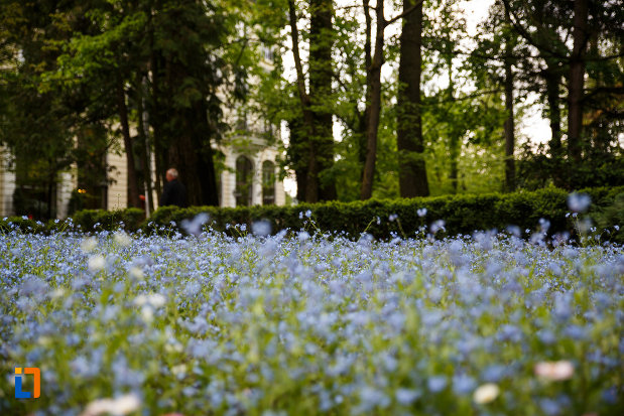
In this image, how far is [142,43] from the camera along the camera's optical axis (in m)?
15.2

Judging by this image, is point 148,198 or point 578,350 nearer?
point 578,350

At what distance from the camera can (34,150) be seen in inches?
655

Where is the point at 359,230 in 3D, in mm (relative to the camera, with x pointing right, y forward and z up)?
(1032, 10398, -483)

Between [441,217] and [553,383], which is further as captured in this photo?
[441,217]

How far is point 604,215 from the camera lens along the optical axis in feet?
23.0

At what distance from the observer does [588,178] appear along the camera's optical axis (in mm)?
10789

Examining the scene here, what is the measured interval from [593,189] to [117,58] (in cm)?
1453

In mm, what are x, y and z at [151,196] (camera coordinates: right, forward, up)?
(-5543, 16516, 383)

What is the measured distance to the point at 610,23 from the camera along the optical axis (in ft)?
44.0

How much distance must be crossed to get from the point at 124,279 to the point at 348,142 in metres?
12.3

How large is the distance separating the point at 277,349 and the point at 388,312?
0.68 m

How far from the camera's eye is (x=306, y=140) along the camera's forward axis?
16.0m

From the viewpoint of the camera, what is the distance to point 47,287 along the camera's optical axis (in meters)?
4.12

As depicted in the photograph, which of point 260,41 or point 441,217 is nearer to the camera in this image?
point 441,217

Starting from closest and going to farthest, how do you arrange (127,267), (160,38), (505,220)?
(127,267) < (505,220) < (160,38)

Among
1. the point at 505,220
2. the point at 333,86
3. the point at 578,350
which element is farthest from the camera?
the point at 333,86

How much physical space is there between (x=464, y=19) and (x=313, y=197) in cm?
752

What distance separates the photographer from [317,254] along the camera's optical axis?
5.68 metres

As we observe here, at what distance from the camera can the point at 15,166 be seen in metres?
21.3

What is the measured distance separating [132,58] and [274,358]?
624 inches

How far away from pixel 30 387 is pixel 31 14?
18.8 meters

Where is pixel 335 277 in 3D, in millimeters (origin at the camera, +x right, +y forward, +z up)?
(216, 4441, -647)
